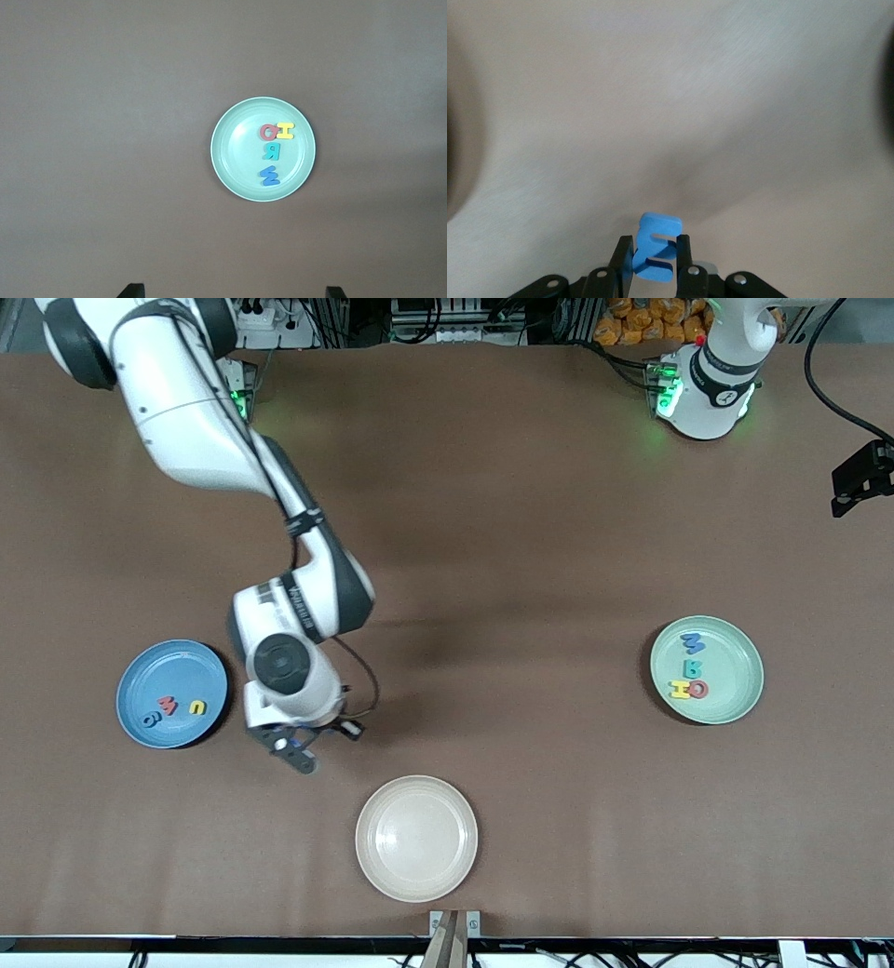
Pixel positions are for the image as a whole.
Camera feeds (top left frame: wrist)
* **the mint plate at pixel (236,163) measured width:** 7.9 in
